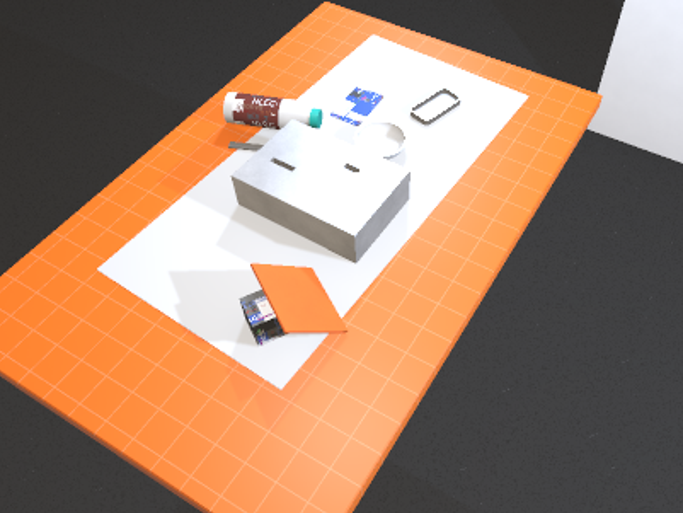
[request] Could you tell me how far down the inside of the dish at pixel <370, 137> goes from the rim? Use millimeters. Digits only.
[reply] 17
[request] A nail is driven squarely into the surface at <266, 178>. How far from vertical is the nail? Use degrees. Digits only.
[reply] 0
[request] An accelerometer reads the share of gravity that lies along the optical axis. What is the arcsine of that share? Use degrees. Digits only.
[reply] 52
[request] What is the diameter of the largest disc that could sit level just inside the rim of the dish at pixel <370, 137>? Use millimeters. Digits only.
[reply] 74
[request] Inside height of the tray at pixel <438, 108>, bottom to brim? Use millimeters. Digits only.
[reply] 8
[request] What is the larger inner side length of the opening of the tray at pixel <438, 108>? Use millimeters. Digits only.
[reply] 80
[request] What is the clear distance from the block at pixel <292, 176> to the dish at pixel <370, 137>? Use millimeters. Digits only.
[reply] 29
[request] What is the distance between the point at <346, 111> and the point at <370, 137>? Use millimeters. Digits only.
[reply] 75
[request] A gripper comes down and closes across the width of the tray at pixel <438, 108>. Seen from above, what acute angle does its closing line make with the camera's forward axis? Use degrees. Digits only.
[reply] 41
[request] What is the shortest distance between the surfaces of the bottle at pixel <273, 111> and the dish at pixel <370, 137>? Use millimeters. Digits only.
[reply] 59
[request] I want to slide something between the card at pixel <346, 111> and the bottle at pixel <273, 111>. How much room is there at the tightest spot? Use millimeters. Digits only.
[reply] 30
